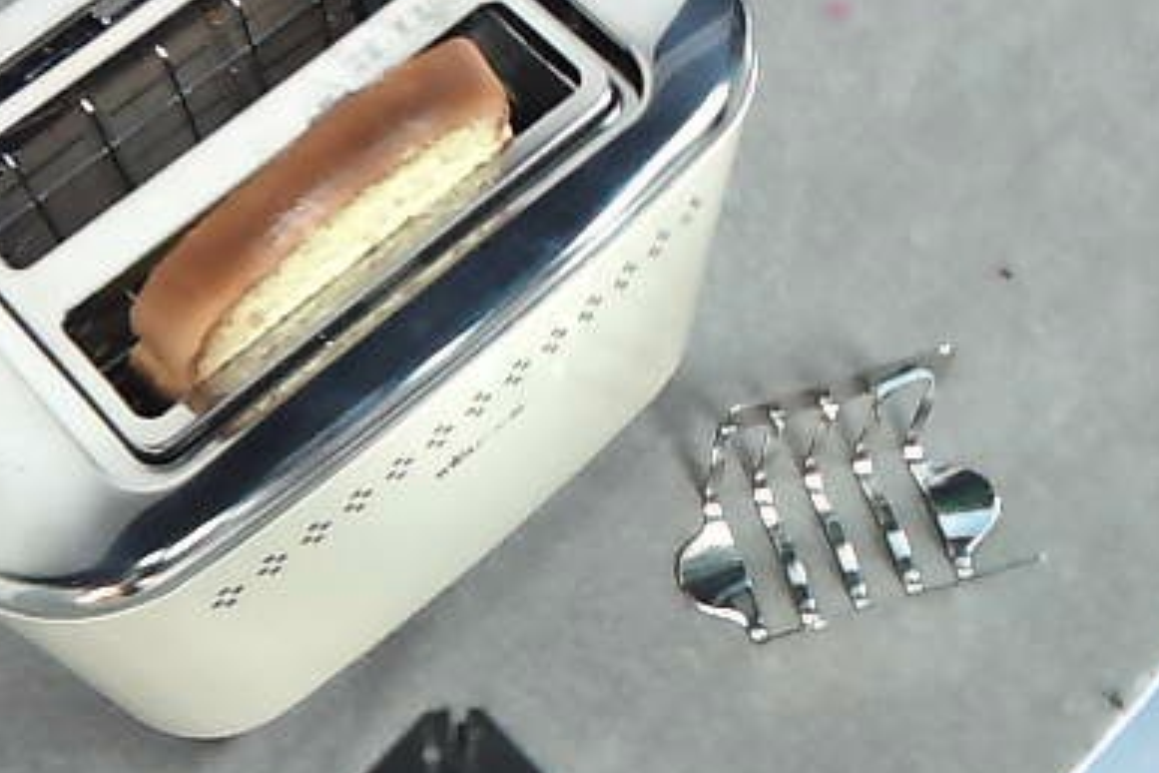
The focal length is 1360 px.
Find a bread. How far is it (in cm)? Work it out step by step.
Pixel: (408, 139)
Opposite edges: (138, 367), (491, 70)
Span in the image = √((491 - 138)² + (367 - 70)²) = 461 px
Real span ≈ 10.7 cm
Depth = focal length × real span / span in the image = 1360 × 10.7 / 461 = 31.6 cm
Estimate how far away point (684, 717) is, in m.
0.465
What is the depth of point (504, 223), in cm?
32.7
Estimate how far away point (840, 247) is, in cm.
52.7
